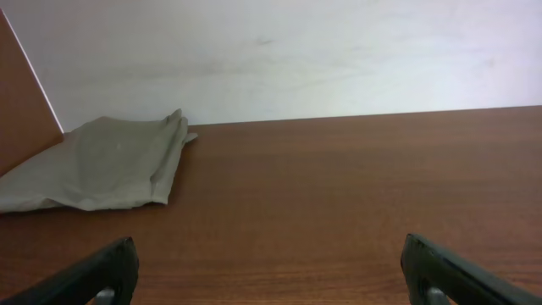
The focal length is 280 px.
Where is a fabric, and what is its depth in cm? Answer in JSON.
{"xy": [107, 169], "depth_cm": 44.4}
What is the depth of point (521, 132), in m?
0.49
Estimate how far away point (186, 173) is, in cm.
47.0
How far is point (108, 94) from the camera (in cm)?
62.5
